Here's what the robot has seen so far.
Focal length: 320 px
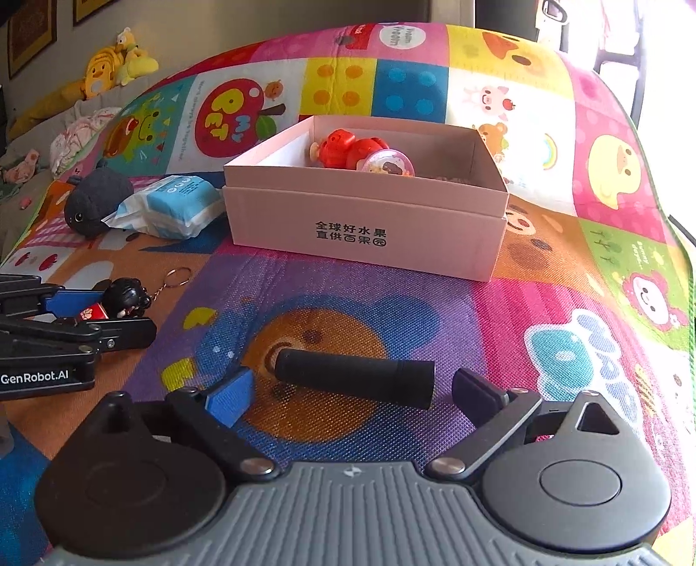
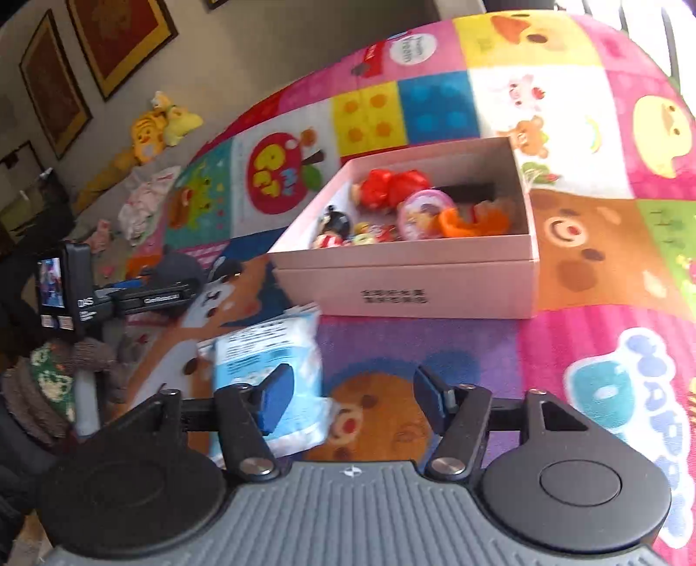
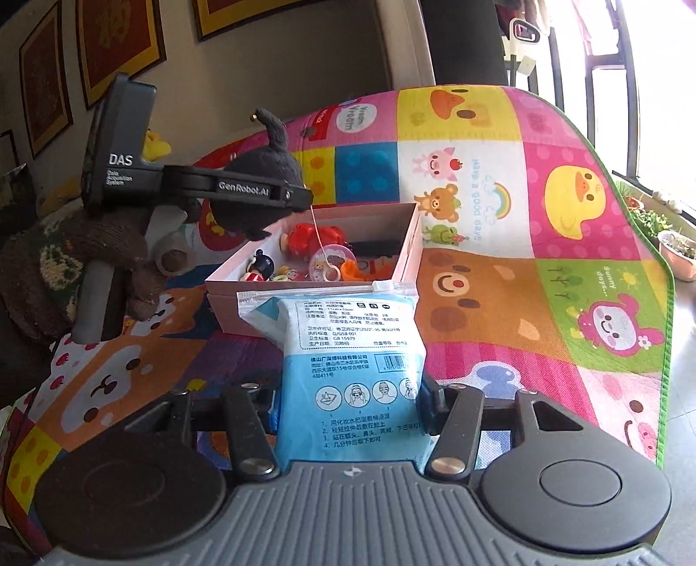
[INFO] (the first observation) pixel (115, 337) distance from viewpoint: 14 cm
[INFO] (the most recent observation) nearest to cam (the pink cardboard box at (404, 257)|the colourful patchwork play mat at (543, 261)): The pink cardboard box
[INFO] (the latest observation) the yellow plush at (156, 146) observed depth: 117 cm
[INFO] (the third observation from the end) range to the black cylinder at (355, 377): 13 cm
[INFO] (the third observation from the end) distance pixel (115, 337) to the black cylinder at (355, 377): 13 cm
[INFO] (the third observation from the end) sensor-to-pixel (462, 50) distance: 35 cm
